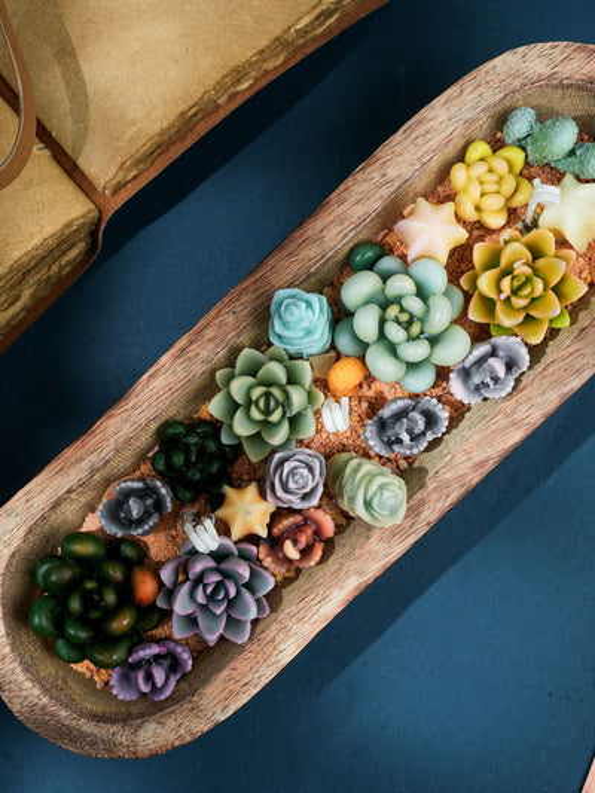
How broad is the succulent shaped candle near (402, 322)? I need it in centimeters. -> About 5.0 centimeters.
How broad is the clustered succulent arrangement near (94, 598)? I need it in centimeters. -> About 5.1 centimeters.
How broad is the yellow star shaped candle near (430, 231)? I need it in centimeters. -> About 3.0 centimeters.
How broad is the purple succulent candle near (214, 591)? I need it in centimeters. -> About 4.8 centimeters.
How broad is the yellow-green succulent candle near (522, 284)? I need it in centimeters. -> About 4.6 centimeters.
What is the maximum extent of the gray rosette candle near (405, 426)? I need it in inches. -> I'd say 1.4 inches.
